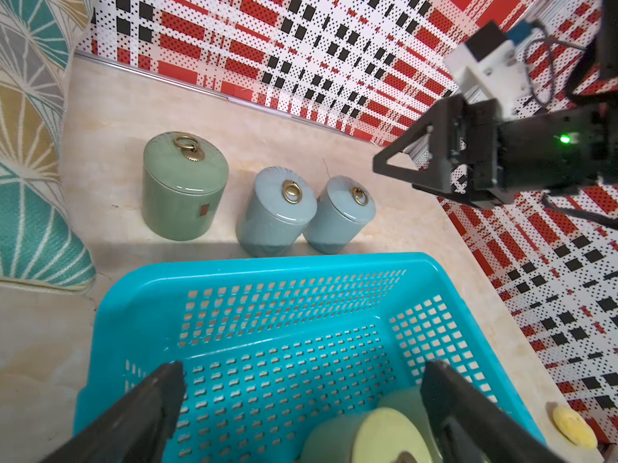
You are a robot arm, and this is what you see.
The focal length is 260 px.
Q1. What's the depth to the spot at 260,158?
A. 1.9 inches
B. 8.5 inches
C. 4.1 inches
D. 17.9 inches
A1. D

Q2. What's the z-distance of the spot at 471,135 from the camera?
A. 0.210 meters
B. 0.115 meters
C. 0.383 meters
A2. A

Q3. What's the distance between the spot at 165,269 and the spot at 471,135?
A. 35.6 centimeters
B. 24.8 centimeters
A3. B

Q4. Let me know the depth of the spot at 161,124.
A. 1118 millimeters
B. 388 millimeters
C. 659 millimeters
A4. B

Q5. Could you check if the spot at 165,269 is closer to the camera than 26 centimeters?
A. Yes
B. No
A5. A

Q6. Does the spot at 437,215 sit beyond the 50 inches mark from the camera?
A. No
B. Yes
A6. A

